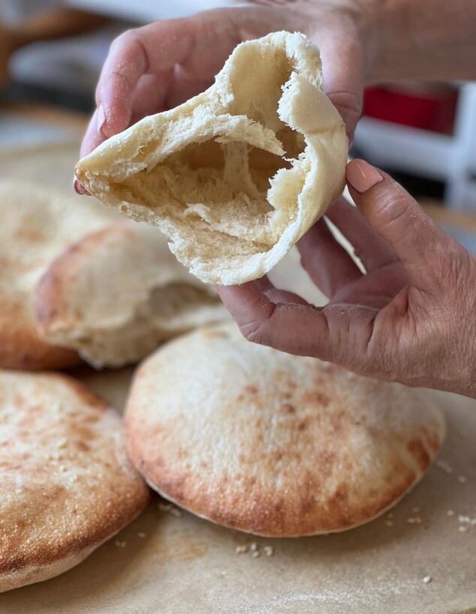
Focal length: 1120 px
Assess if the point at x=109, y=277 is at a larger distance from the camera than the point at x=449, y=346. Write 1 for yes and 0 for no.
1
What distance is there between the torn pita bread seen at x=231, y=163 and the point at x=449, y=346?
about 0.13 m
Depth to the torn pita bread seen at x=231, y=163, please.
about 0.52 m
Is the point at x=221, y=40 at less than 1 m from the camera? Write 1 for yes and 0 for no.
1
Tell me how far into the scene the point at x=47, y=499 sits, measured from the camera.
about 0.54 m
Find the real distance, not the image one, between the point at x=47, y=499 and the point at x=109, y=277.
about 0.17 m
